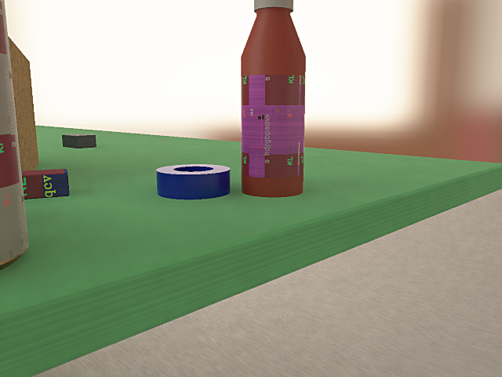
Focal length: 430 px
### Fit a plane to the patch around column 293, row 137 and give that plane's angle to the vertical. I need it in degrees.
0

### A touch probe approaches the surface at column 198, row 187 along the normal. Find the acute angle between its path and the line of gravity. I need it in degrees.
90

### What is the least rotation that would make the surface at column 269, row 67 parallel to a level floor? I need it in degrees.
90

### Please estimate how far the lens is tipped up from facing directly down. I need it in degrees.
79

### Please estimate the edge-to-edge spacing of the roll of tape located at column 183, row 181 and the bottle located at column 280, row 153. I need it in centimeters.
0.9

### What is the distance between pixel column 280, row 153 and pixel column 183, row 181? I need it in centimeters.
7.5

